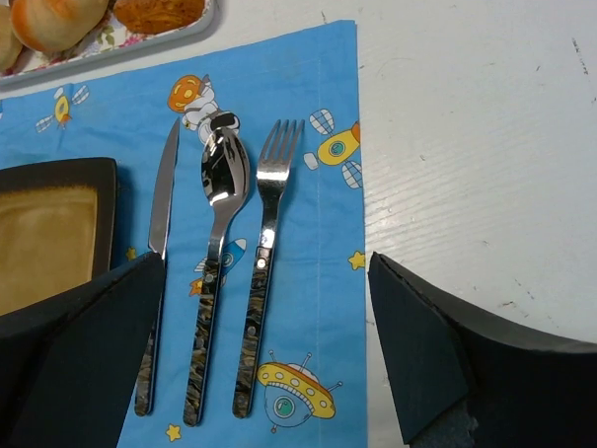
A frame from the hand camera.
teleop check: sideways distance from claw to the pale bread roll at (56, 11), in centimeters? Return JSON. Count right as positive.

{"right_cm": -20.3}

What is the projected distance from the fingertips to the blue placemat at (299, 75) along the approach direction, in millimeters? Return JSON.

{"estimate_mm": 193}

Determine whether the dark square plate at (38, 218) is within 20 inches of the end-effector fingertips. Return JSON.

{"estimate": true}

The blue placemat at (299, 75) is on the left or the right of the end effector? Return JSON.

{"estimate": "right"}

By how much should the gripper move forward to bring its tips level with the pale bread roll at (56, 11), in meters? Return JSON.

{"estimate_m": 0.288}

